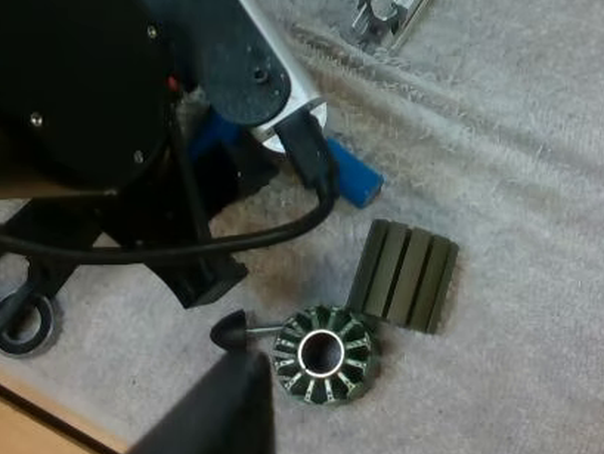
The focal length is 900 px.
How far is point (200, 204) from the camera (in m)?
0.30
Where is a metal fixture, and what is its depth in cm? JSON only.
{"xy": [325, 349], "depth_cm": 36.8}
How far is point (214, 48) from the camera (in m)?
0.28
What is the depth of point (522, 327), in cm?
39.9
